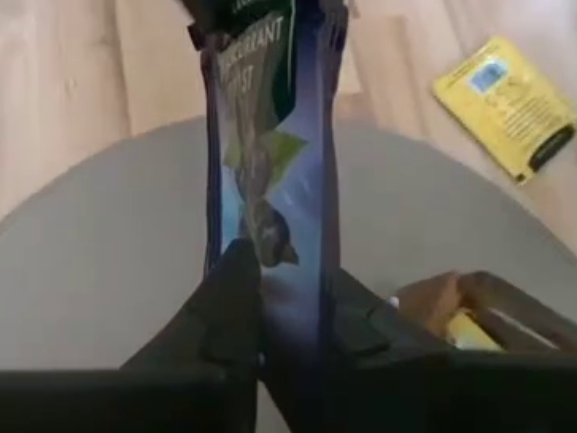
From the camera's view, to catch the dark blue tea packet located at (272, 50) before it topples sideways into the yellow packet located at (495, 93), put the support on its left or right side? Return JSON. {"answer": "right"}
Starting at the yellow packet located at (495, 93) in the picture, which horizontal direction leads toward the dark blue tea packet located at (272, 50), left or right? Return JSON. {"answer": "left"}
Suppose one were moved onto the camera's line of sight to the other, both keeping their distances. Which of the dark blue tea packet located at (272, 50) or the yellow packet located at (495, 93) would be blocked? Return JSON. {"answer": "the yellow packet"}
